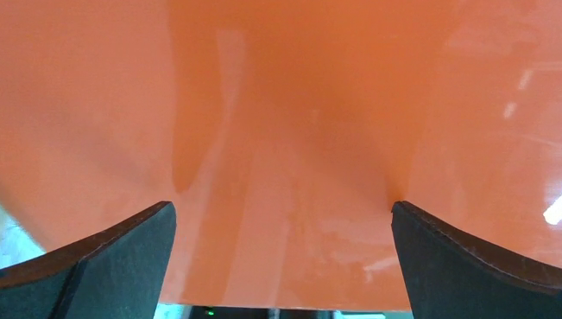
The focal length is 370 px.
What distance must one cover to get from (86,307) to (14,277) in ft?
0.057

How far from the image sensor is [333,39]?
10.5 centimetres

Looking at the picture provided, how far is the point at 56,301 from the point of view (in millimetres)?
73

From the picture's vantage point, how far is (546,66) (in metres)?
0.104

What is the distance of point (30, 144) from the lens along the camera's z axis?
142 millimetres

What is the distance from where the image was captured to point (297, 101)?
11.9 cm

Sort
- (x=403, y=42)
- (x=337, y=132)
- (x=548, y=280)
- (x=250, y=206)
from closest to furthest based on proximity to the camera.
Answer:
(x=548, y=280) < (x=403, y=42) < (x=337, y=132) < (x=250, y=206)

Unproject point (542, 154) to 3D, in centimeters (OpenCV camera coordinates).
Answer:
(8.9, -0.2, 12.2)

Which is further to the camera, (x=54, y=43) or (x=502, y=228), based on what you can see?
(x=502, y=228)

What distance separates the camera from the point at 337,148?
0.429ft

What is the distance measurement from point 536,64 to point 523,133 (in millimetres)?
25

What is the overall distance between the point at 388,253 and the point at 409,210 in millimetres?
44

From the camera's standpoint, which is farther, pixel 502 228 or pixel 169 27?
pixel 502 228

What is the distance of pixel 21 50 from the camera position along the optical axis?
0.114 metres

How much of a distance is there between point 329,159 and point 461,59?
0.177 feet

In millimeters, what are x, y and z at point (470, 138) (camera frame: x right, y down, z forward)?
(63, -7, 121)

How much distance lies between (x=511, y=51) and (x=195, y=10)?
0.089 m

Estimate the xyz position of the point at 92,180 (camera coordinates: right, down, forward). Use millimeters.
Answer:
(-75, 8, 150)

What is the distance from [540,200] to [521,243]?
26 mm

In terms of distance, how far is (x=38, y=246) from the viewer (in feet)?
0.608

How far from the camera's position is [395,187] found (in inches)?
5.48

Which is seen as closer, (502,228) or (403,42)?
(403,42)

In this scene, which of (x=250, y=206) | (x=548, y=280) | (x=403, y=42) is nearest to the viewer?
(x=548, y=280)
